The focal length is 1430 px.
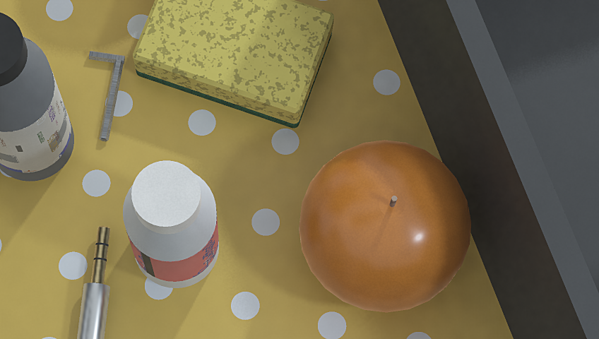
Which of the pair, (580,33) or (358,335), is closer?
(358,335)

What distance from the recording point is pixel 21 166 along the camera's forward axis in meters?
0.696

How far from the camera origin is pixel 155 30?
71.8cm

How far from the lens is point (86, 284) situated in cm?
69.4

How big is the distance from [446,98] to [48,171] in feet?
0.659

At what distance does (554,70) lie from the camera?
0.744m

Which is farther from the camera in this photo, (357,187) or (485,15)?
(485,15)

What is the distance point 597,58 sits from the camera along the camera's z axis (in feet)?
2.452

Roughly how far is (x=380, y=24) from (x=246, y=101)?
88mm

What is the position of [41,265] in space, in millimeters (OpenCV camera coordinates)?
(-128, 47, 708)

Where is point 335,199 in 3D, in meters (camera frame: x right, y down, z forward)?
(0.017, 0.014, 0.652)

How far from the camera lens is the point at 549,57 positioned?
747 mm

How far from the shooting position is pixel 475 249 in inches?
28.25

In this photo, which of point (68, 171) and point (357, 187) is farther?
point (68, 171)

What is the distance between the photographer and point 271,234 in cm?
71.6

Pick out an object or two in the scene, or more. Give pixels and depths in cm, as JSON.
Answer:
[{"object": "sponge", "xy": [237, 52], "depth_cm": 71.7}, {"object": "hex key", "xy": [111, 89], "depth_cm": 73.2}]

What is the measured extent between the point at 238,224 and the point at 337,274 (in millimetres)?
82

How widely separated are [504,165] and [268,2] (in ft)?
0.557
